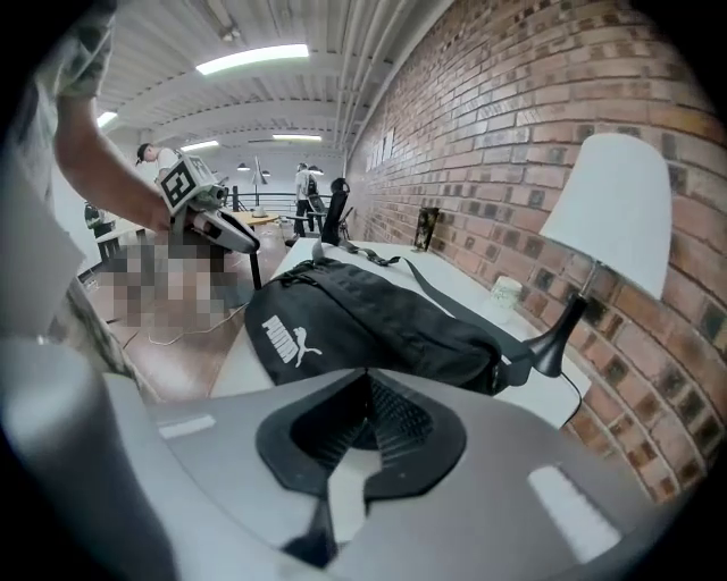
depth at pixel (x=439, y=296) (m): 0.367
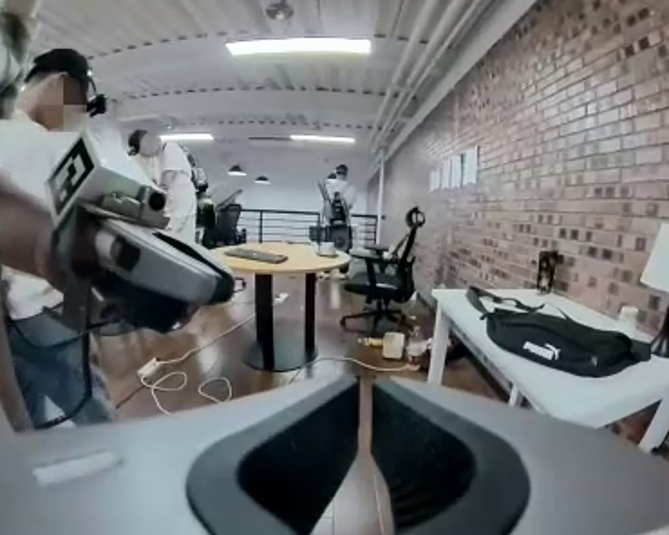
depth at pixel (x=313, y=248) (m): 2.195
